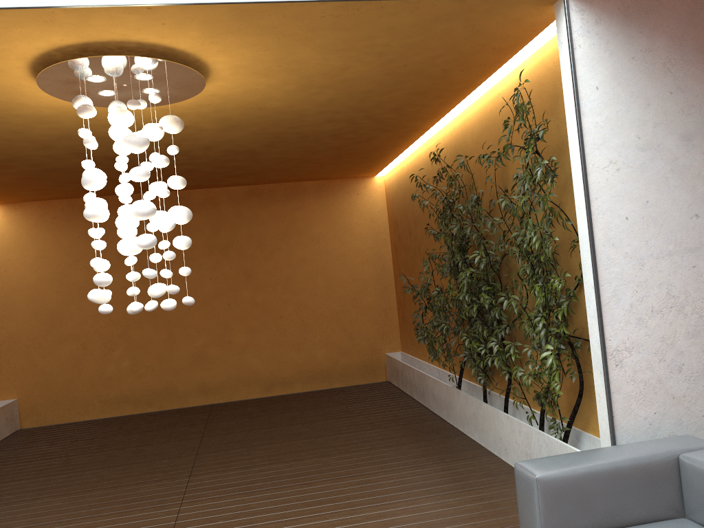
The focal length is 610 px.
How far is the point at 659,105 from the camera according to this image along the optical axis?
3.40 meters

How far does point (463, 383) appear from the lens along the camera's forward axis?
6299 millimetres

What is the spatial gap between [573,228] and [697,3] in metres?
1.44

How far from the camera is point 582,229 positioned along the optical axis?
338 cm

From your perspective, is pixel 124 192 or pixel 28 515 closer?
pixel 124 192

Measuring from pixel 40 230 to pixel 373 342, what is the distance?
4.82 metres

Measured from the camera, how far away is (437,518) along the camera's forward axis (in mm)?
3840

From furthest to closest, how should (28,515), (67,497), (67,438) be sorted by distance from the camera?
(67,438) → (67,497) → (28,515)

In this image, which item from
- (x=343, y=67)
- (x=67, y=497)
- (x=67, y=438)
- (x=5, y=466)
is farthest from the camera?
(x=67, y=438)

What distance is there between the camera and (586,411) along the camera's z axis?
13.1 ft

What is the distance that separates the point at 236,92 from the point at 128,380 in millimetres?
5273

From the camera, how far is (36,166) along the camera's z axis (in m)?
6.18

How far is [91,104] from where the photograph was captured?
374cm

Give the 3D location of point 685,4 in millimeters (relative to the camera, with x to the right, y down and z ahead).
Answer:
(1882, -1467, 3445)

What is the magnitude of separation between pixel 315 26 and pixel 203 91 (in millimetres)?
1275

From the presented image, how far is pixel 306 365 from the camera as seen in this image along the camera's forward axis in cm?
872

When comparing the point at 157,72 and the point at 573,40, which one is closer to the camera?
the point at 573,40

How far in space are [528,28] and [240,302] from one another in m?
5.85

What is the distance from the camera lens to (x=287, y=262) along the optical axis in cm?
872

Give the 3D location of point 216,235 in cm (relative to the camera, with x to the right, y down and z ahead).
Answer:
(-190, -40, 857)

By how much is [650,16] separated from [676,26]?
169mm

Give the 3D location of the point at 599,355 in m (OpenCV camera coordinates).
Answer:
(1.35, 0.50, 3.33)

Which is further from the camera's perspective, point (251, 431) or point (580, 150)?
point (251, 431)
